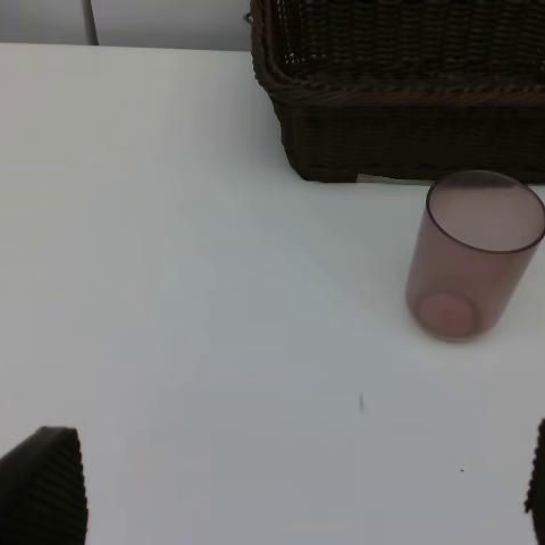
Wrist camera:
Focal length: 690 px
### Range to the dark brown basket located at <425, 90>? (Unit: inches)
18.1 in

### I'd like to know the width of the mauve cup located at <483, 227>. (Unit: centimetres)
6.3 cm

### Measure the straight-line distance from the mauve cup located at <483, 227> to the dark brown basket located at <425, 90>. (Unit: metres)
0.104 m

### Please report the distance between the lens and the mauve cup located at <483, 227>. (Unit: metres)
0.424 m

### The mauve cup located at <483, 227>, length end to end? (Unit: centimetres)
10.6 cm

